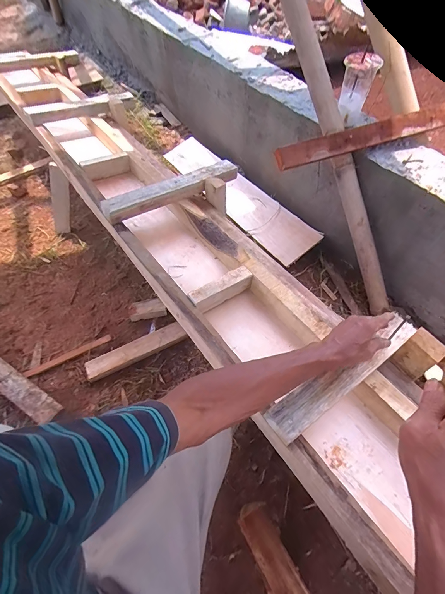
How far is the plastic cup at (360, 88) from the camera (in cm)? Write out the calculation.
Opposite edges: (377, 54), (345, 126)
True size ≈ 20.7 cm
Apparent size = sqrt((377 - 345)^2 + (126 - 54)^2) = 79 px
Focal length ≈ 310 px
Depth = focal length * true size / apparent size = 310 * 20.7 / 79 = 81.2 cm
